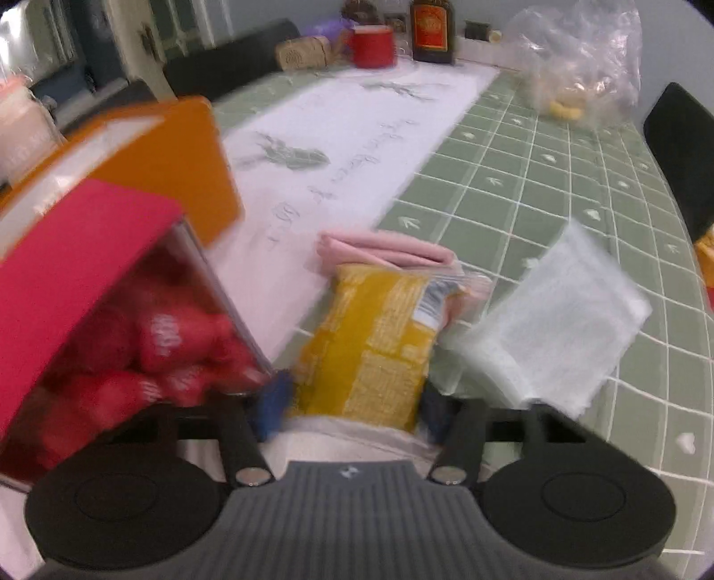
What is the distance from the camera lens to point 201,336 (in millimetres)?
120

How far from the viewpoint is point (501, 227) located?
0.766ft

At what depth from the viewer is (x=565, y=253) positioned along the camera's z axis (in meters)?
0.18

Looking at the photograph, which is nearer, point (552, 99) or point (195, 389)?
point (195, 389)

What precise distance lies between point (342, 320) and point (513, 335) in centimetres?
8.8

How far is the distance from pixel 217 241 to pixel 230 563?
25.5 centimetres

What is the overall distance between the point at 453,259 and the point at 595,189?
0.746 feet

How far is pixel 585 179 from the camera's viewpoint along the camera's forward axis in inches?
10.65

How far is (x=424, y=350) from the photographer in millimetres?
119

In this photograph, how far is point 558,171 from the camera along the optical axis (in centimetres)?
28.1

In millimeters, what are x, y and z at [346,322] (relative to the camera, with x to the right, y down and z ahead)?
(-3, 9, 140)

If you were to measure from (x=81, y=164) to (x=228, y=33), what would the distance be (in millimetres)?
1039

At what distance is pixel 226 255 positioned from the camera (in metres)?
0.24

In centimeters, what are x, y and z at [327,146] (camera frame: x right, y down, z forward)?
(-2.8, -17.0, 34.0)

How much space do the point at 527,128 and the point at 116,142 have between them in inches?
19.70

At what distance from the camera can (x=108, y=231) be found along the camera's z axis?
0.286ft

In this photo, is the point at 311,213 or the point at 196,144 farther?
the point at 311,213

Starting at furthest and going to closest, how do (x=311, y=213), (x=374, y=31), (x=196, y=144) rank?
(x=374, y=31), (x=311, y=213), (x=196, y=144)

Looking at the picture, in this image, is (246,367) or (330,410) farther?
(246,367)

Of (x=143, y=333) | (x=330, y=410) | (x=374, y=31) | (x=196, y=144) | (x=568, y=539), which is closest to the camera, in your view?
(x=568, y=539)

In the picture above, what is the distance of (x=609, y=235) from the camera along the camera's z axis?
21.8 centimetres

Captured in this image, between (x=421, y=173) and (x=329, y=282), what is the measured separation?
0.15m

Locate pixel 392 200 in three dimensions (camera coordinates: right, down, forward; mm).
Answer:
(32, -83, 265)
